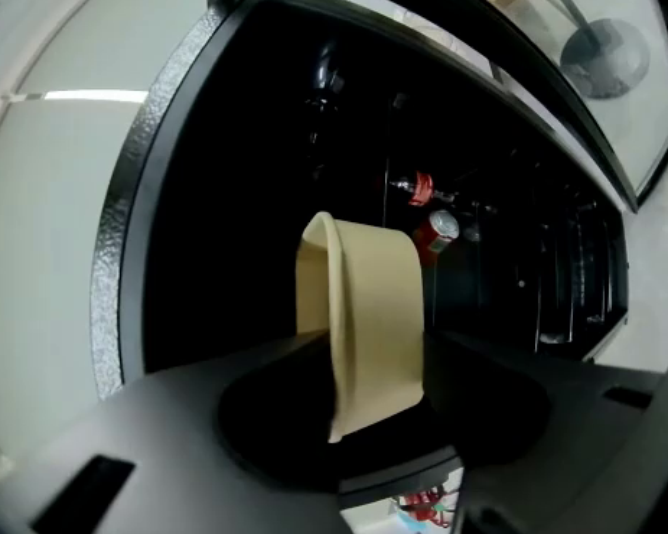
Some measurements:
Relative to the camera, is the surface at (475, 211) farther off than the tan plastic container located at (361, 321)? True or false?

true

Report the depth difference of the surface at (481, 211) with respect to the surface at (498, 93).

Something like 24.4 centimeters.

Depth estimate for the surface at (436, 54), please.

11.7 centimeters or so.

How far is the surface at (498, 93) to the tan plastic container located at (361, 321)?

roughly 25.2 centimeters

Compute the depth of the surface at (449, 256) in camera coordinates.

The camera is 38.1 centimeters from the surface at (449, 256).

Is it more than 4.8 centimeters from the camera to the surface at (202, 54)? True or false?

true

